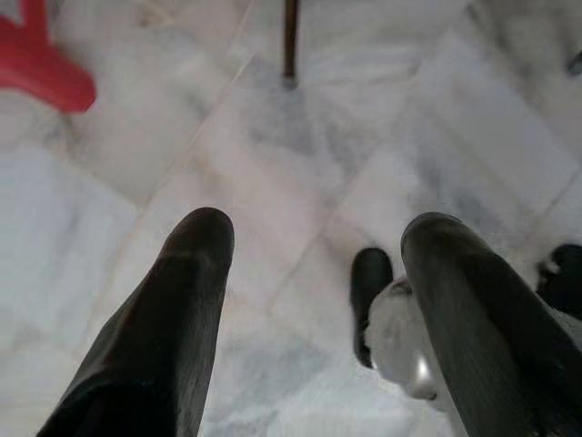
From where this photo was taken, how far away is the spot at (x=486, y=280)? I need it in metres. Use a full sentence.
From where the picture was taken, the spot at (x=486, y=280) is about 0.069 metres away.
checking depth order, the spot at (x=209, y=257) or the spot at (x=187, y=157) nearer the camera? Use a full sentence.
Comparing how far the spot at (x=209, y=257) and the spot at (x=187, y=157) are from the camera, the nearer is the spot at (x=209, y=257).
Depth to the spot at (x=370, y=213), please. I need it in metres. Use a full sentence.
The camera is separated from the spot at (x=370, y=213) by 0.622 metres.
